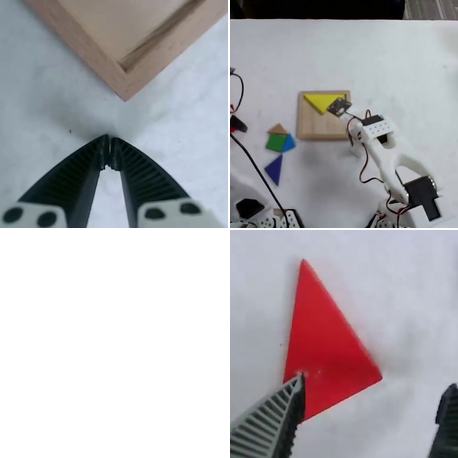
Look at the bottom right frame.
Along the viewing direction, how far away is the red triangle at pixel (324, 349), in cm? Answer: ~13.7 cm
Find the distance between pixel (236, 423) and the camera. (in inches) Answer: ~3.5 in
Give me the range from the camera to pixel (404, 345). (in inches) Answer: ~5.7 in
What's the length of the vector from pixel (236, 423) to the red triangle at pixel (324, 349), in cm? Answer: ~6.0 cm
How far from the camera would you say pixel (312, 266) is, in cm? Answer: ~12.5 cm
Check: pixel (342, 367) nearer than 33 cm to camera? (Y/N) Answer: Y
